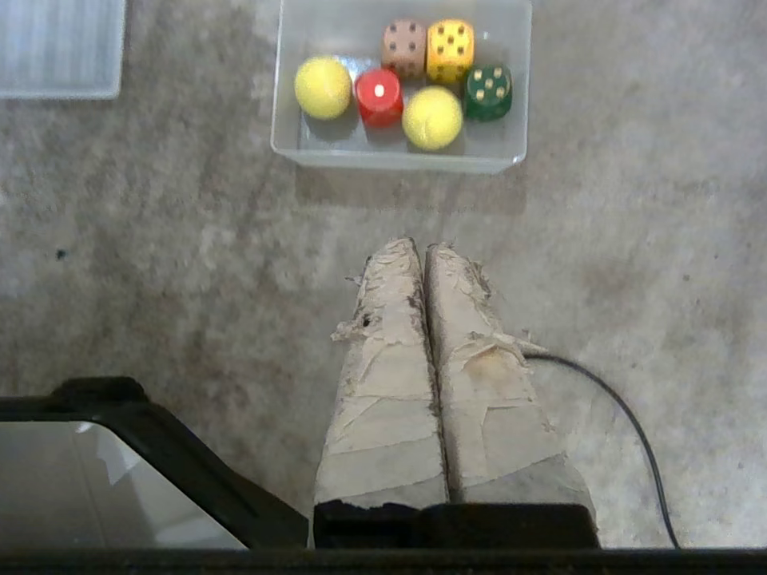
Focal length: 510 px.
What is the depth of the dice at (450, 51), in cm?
56.4
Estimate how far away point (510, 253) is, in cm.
59.6
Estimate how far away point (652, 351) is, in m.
0.584
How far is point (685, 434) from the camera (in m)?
0.581
